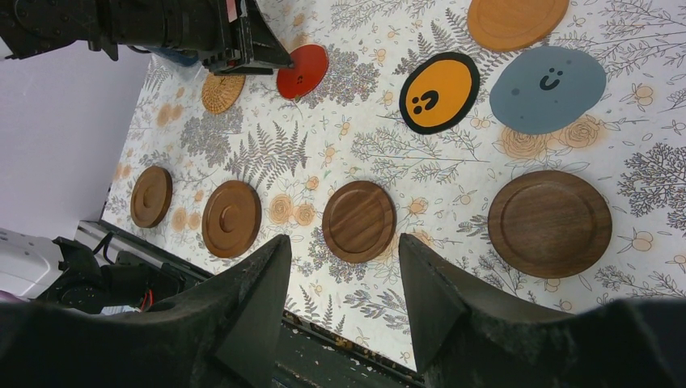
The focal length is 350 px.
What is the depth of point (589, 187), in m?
0.277
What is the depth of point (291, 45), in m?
0.501
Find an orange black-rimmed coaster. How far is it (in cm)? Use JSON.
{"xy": [438, 91], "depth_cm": 36.4}
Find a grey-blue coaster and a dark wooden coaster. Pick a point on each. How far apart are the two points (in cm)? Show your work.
Grey-blue coaster: at (548, 89), depth: about 31.1 cm
Dark wooden coaster: at (548, 222), depth: about 28.7 cm
Offset across the image: about 11.9 cm
Depth offset = 31.1 - 28.7 = 2.4 cm
Distance = sqrt(offset across the image^2 + depth offset^2) = sqrt(11.9^2 + 2.4^2) = 12.1 cm
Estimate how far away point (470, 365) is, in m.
0.065
